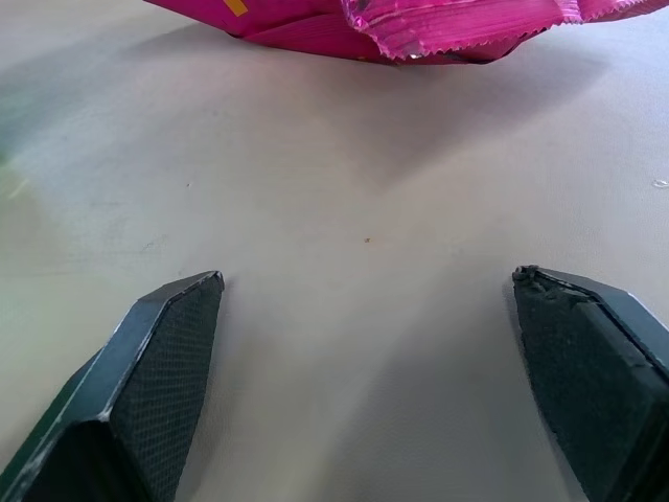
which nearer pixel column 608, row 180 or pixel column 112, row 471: pixel column 112, row 471
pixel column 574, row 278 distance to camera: 82 mm
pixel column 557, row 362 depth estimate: 77 mm
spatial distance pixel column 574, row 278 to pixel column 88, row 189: 147 mm
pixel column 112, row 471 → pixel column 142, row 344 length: 18 mm
